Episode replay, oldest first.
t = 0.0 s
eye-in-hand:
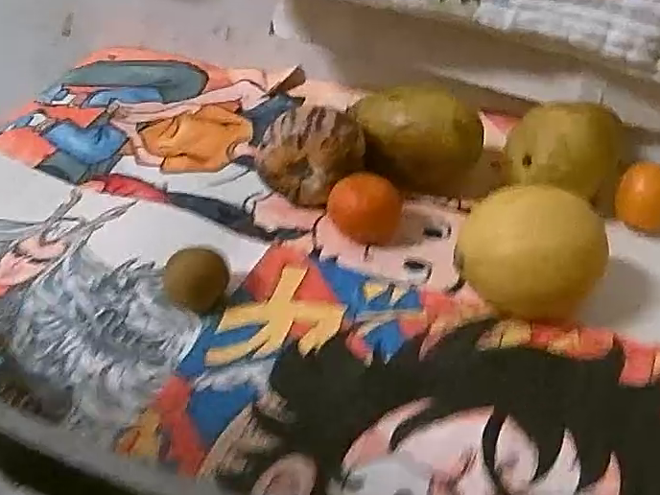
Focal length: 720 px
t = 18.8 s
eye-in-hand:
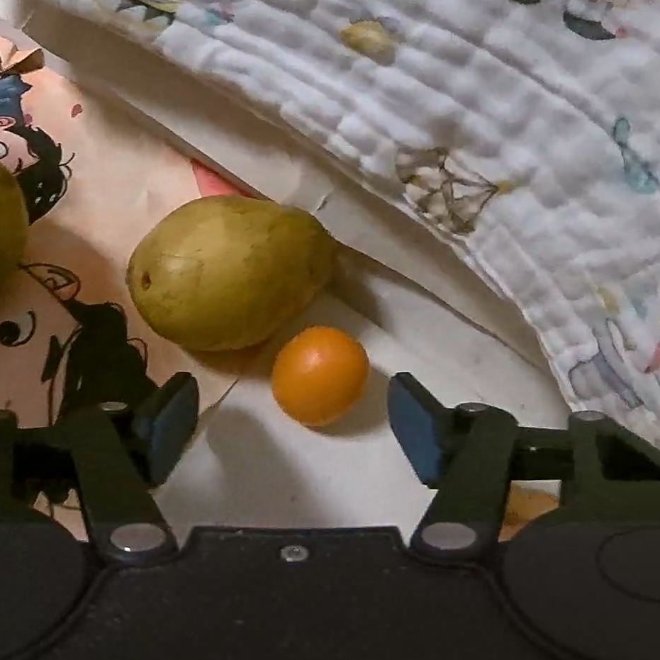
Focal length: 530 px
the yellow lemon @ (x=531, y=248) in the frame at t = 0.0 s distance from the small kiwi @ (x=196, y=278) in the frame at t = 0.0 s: 13.4 cm
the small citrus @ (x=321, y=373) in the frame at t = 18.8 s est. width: 3.1 cm
